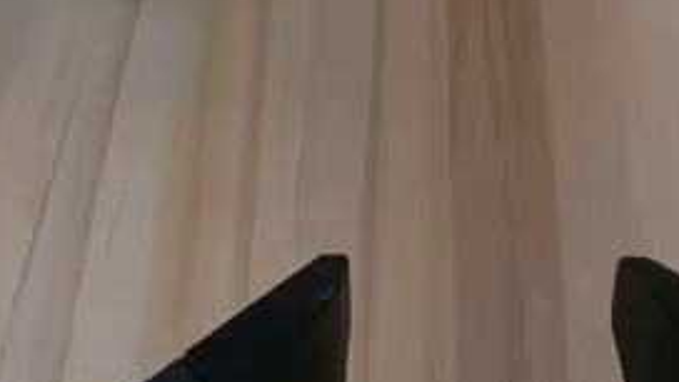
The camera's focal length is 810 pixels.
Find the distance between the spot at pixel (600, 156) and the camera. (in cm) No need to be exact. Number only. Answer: 20
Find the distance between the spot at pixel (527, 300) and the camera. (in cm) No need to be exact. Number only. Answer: 19
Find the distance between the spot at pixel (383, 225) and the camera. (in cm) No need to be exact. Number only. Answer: 22
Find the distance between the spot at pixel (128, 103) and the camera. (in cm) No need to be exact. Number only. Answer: 28
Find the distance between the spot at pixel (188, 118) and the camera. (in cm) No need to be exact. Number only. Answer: 26
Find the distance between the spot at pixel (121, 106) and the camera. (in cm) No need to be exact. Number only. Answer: 28
